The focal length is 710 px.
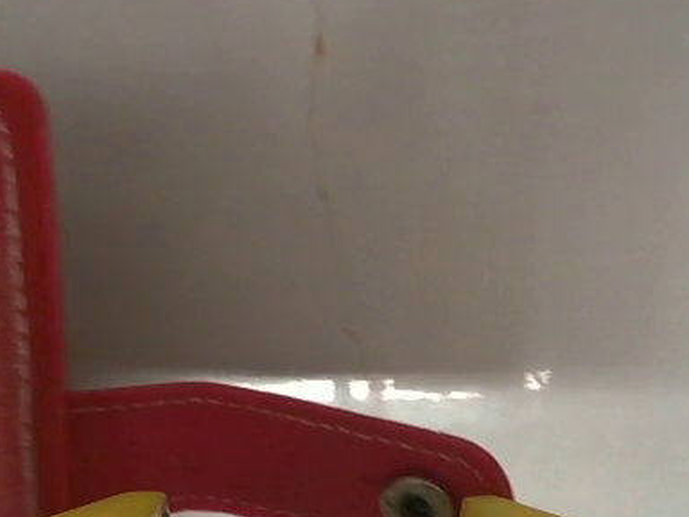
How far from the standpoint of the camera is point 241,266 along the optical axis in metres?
0.120

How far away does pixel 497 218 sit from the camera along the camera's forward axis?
118 millimetres

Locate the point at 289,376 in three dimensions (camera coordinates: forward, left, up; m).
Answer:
(0.125, 0.010, -0.021)

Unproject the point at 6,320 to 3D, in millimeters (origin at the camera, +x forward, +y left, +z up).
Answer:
(92, 45, -8)

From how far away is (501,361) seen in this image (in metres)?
0.125

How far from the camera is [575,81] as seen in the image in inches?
4.43

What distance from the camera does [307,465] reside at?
10.4cm

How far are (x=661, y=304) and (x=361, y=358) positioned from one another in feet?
0.170

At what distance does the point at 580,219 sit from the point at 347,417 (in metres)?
0.051

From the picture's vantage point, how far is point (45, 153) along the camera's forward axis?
8.8 centimetres

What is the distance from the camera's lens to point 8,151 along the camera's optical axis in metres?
0.086

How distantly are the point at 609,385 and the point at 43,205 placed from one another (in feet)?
0.320

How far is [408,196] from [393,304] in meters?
0.019

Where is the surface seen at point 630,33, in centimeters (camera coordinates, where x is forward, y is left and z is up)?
(11.1, -4.4, 3.4)

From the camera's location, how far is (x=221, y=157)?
115 mm

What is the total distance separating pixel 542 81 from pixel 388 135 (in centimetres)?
2.5

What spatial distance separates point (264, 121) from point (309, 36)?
0.048 feet

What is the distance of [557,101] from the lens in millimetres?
113
